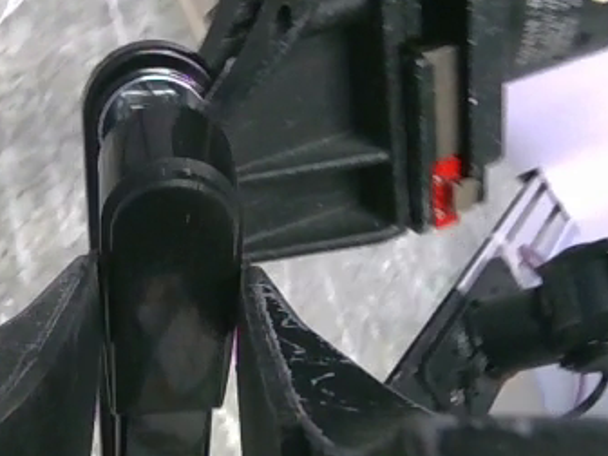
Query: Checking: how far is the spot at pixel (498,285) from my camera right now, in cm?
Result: 68 centimetres
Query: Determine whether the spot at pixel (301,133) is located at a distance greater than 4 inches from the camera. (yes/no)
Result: yes
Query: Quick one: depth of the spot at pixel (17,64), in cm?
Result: 39 centimetres
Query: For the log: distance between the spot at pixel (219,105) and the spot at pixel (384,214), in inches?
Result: 2 inches
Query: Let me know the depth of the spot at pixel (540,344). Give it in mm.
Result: 579 millimetres
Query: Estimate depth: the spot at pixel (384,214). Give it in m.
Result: 0.19 metres
